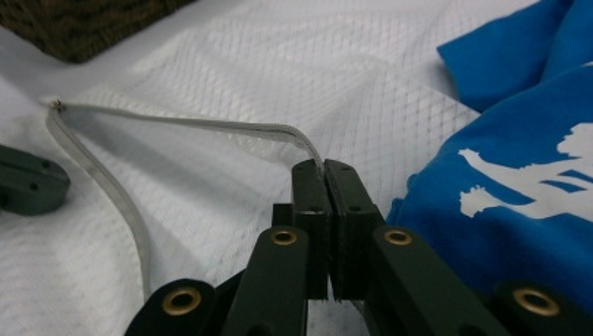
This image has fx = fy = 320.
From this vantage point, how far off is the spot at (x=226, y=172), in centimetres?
Around 15.5 cm.
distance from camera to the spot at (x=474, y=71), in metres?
Around 0.171 m.
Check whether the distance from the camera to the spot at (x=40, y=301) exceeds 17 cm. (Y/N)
N.
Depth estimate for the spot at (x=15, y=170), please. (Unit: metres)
Around 0.114 m.
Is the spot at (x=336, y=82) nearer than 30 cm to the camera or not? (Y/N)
Y.
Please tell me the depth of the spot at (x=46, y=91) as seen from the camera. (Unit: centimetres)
Around 19.3 cm.
